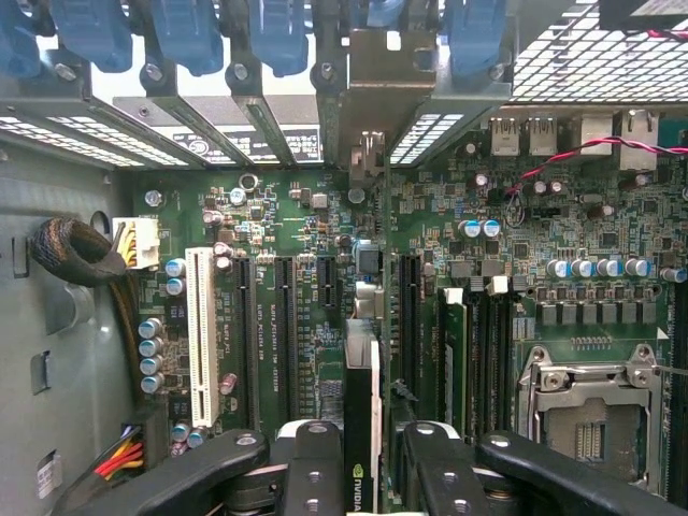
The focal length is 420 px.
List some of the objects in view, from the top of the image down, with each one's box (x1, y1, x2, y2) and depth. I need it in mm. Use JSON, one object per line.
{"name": "blue plastic latch", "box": [51, 0, 132, 73], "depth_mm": 87}
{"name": "blue plastic latch", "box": [150, 0, 224, 76], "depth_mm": 86}
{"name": "blue plastic latch", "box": [249, 0, 309, 77], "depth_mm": 87}
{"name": "blue plastic latch", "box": [444, 0, 506, 80], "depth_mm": 87}
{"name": "white expansion slot", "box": [185, 247, 219, 427], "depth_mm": 202}
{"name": "black expansion slot", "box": [399, 255, 421, 396], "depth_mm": 211}
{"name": "black expansion slot", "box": [274, 257, 300, 425], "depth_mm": 214}
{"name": "black expansion slot", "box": [233, 258, 260, 430], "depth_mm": 212}
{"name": "silver cylindrical capacitor", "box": [597, 259, 620, 277], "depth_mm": 211}
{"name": "silver cylindrical capacitor", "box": [571, 259, 593, 277], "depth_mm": 210}
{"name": "silver cylindrical capacitor", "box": [625, 259, 650, 277], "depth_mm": 212}
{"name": "silver cylindrical capacitor", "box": [660, 268, 688, 283], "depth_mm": 214}
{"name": "silver cylindrical capacitor", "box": [138, 318, 162, 339], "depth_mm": 207}
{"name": "silver cylindrical capacitor", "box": [139, 336, 163, 357], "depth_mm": 207}
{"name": "silver cylindrical capacitor", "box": [140, 355, 162, 376], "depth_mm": 207}
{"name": "silver cylindrical capacitor", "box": [219, 373, 238, 396], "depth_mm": 210}
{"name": "silver cylindrical capacitor", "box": [141, 373, 164, 395], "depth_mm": 207}
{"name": "silver cylindrical capacitor", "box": [170, 422, 191, 443], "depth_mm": 209}
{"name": "silver cylindrical capacitor", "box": [187, 427, 209, 448], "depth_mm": 210}

